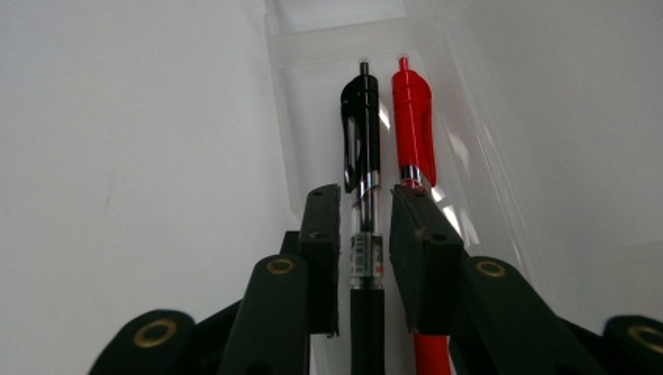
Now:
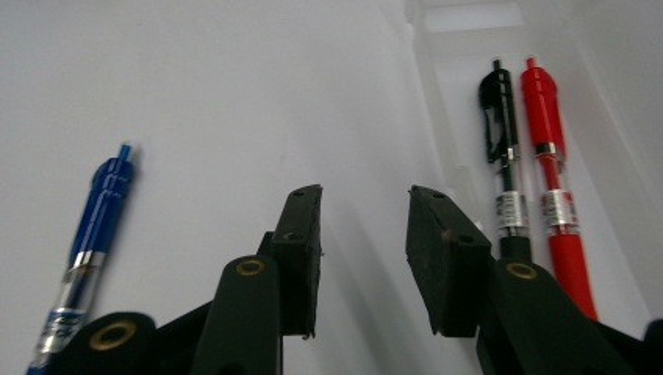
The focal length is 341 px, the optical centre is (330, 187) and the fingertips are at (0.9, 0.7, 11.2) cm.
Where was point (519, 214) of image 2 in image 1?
[369, 262]
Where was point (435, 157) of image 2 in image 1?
[285, 189]
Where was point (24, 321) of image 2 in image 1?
out of view
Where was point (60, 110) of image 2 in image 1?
out of view
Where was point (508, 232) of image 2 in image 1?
[358, 283]
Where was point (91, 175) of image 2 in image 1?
out of view
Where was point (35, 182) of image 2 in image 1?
out of view
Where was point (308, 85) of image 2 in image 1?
[146, 104]
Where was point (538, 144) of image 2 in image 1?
[403, 167]
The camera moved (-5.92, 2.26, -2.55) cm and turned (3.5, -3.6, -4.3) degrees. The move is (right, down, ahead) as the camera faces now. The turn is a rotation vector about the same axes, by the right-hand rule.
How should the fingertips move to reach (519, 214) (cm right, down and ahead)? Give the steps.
Match in image 1: (369, 262)
Lens distortion: small
With the camera's turn undone = (369, 262) rotated by (-3.5, 3.6, 4.3) degrees = (385, 289)
Parallax in x = 385 - 519 = -134 px
Pixels from centre = 385 - 330 = 55 px
Depth = (focal length × move right - pixels from centre × move ahead) / parallax = (341 × (-5.92) - 55 × (-2.55)) / (-134) = (-2018.72 - (-140.25)) / (-134) = -1878.47 / (-134) = 14.0 cm
Right of the camera = (x - centre x) × depth / focal length = (519 - 330) × 14.0 / 341 = 7.8 cm
Down from the camera = (y - centre y) × depth / focal length = (214 - 187) × 14.0 / 341 = 1.1 cm
Offset = (right, down, depth) - fingertips = (7.8, 1.1, 14.0) - (0.9, 0.7, 11.2) = (6.9, 0.4, 2.8) cm
If I closed now, would that point be between the fingertips? no
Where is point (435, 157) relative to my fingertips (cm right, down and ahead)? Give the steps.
Match in image 1: (285, 189)
Lens distortion: small
With the camera's turn undone = (285, 189) rotated by (-3.5, 3.6, 4.3) degrees = (306, 207)
Parallax in x = 306 - 435 = -129 px
Pixels from centre = 306 - 330 = -24 px
Depth = (focal length × move right - pixels from centre × move ahead) / parallax = (341 × (-5.92) - (-24) × (-2.55)) / (-129) = (-2018.72 - 61.2) / (-129) = -2079.92 / (-129) = 16.1 cm
Right of the camera = (x - centre x) × depth / focal length = (435 - 330) × 16.1 / 341 = 5.0 cm
Down from the camera = (y - centre y) × depth / focal length = (157 - 187) × 16.1 / 341 = -1.4 cm
Offset = (right, down, depth) - fingertips = (5.0, -1.4, 16.1) - (0.9, 0.7, 11.2) = (4.1, -2.1, 4.9) cm
If I closed now, would that point be between the fingertips? no
